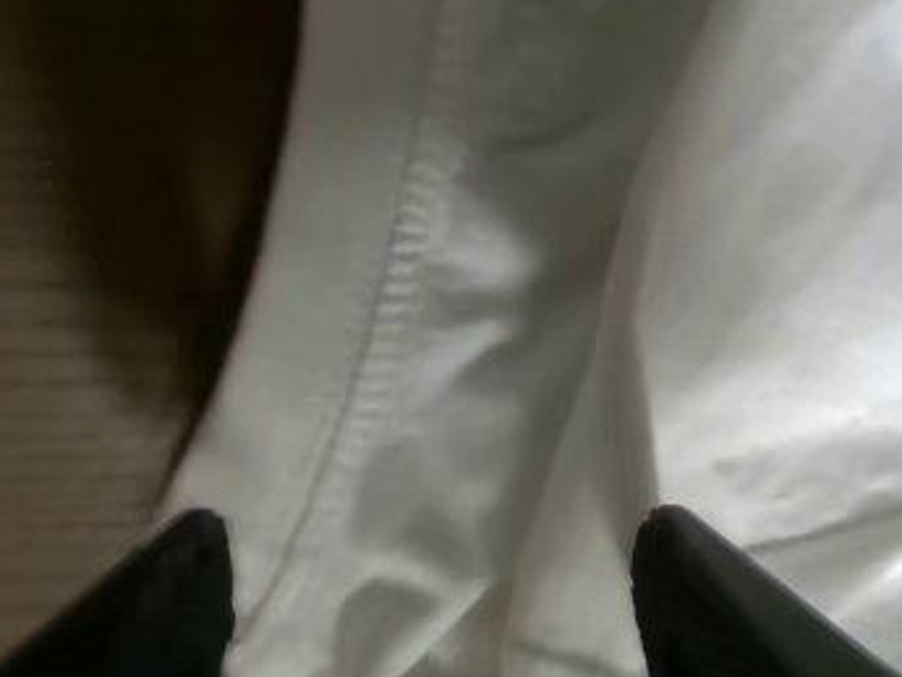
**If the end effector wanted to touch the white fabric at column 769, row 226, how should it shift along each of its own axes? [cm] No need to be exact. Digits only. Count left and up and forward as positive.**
-5, 2, 4

